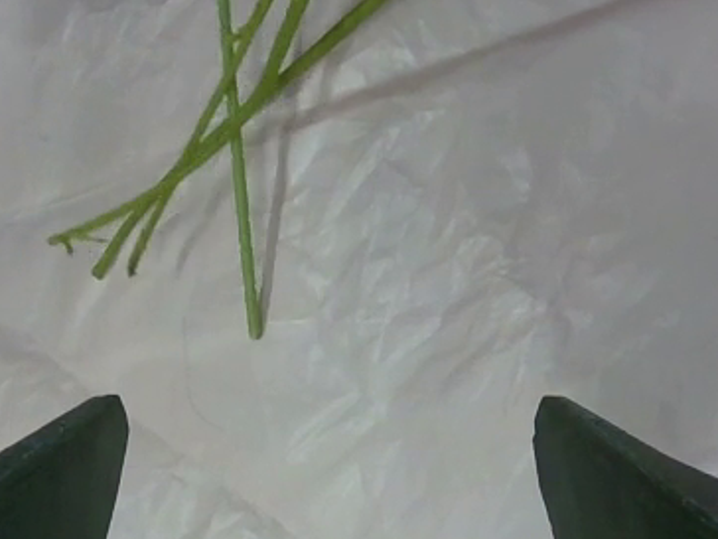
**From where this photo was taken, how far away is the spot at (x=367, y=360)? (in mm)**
305

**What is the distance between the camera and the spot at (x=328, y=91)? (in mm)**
314

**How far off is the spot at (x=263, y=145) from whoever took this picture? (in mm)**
325

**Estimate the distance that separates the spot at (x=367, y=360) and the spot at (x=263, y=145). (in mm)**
100

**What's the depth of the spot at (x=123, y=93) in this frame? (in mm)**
351

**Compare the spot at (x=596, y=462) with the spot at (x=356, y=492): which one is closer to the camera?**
spot at (x=596, y=462)

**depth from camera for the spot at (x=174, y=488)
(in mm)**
341

